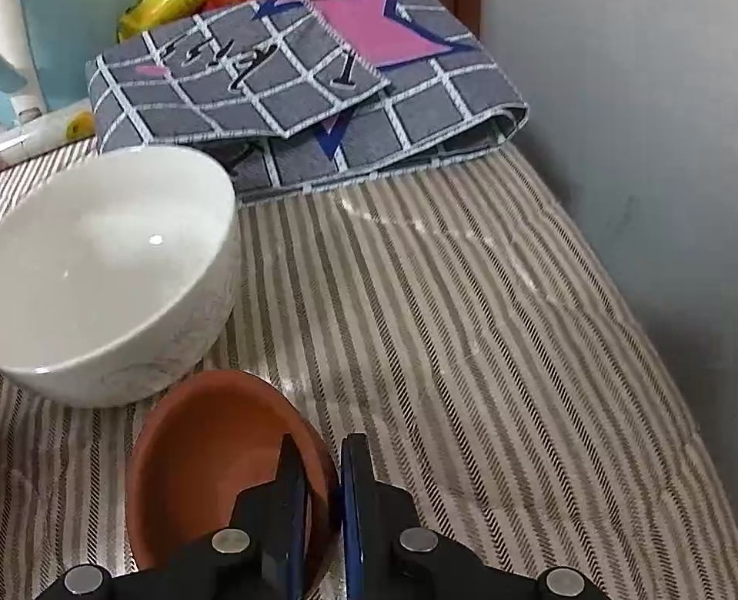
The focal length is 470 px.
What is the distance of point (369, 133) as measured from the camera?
0.271m

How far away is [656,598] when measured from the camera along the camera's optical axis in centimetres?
12.5

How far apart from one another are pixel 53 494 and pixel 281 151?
0.217 m

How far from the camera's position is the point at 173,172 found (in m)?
0.193

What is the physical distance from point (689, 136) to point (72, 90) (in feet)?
1.589

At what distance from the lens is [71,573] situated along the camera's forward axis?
0.186 feet

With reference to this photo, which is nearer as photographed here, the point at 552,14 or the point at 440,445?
the point at 440,445

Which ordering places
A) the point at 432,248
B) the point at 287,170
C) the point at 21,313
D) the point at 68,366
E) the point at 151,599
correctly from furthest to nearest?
the point at 287,170, the point at 432,248, the point at 21,313, the point at 68,366, the point at 151,599

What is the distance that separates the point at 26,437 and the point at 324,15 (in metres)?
0.311

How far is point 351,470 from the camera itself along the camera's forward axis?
0.322 ft

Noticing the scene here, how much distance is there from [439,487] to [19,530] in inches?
6.64

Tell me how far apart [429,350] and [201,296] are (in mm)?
96

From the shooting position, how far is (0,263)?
0.160 meters

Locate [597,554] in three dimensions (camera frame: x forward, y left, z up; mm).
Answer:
(139, -85, -89)

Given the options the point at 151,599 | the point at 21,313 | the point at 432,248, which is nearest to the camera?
the point at 151,599

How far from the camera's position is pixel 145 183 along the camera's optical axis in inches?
7.77

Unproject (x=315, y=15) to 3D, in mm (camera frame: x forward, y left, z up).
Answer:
(282, 32, 195)

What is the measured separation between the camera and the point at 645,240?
1.122 ft

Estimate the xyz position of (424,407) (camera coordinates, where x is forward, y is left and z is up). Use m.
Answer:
(0.178, -0.022, -0.041)

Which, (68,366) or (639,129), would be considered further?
(639,129)

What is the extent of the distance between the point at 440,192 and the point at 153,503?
8.41 inches

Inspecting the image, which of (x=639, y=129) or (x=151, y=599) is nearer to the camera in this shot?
(x=151, y=599)

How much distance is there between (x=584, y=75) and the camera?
355 mm
